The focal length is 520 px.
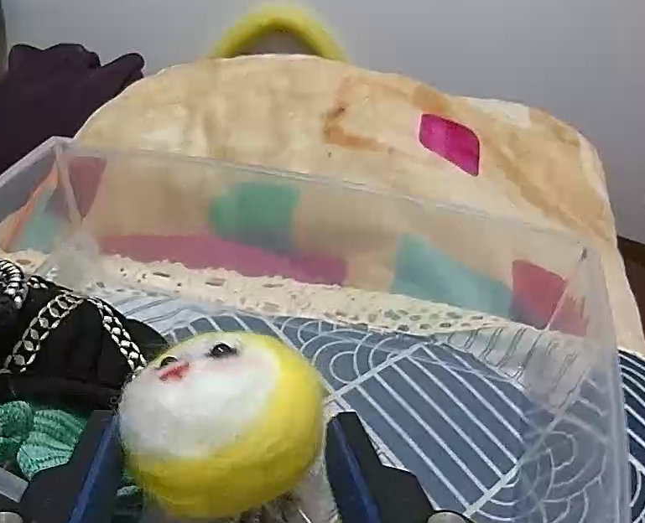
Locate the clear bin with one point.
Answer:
[554,383]

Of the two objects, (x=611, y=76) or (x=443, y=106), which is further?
(x=611, y=76)

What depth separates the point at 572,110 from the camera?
1369mm

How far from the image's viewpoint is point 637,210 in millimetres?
1517

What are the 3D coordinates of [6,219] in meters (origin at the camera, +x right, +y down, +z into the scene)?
(-0.142, -0.022, 0.205)

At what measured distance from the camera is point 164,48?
141.0 centimetres

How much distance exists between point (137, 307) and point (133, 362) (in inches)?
3.96

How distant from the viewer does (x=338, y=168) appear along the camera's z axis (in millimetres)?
556

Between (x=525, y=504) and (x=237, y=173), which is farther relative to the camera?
(x=237, y=173)

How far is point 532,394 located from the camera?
217 mm

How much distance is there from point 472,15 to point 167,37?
0.872 metres

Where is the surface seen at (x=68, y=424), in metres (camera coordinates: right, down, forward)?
(-0.070, 0.045, 0.126)

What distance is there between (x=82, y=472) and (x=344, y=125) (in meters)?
0.572

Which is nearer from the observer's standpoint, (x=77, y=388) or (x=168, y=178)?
(x=77, y=388)

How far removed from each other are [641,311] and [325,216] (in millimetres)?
1607

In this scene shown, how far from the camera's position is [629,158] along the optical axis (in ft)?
4.648

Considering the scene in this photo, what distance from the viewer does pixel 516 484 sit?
185 millimetres

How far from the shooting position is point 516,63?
131.7 centimetres
